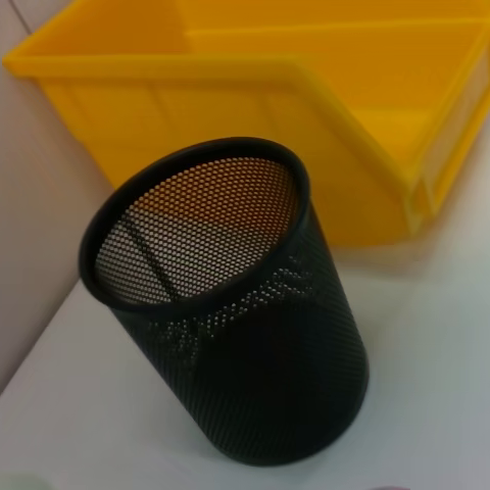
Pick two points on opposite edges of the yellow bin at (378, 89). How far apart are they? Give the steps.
Physical size ≈ 22.6 cm
Edge pixels: (64, 123), (481, 123)
Size in pixels = 481 − 64 = 417 px
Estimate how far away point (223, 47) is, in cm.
41.8
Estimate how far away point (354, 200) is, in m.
0.278
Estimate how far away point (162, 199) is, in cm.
24.6
